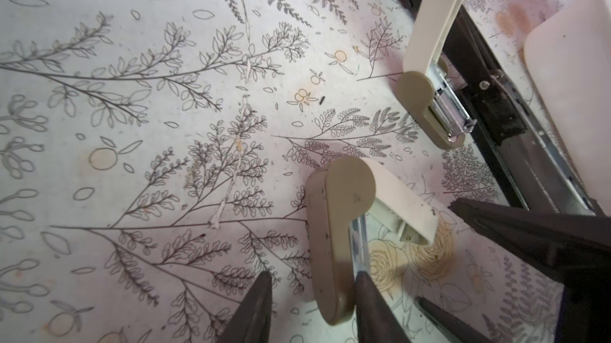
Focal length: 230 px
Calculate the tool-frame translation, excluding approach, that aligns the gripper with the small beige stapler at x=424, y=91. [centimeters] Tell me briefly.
The move is 7.2 cm right and 5.2 cm up.
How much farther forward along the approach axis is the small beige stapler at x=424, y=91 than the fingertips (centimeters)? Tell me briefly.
That'd be 8.6 cm.
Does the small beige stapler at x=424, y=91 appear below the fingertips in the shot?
No.
